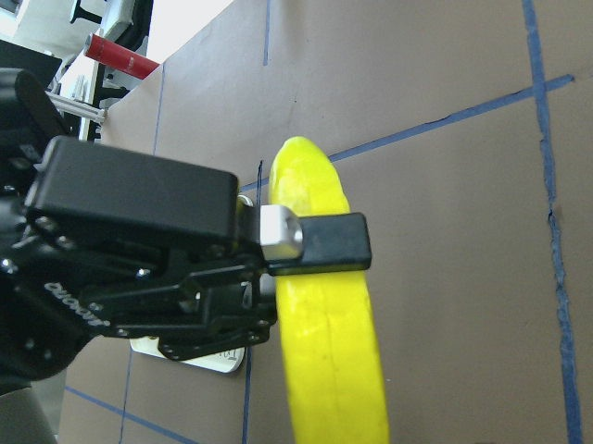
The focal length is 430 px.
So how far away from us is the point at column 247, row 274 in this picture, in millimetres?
168

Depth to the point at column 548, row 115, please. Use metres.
0.368

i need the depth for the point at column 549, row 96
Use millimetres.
370

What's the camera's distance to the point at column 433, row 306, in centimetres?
41.3

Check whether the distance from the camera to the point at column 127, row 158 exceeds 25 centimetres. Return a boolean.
false

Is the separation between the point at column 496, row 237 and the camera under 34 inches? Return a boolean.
true

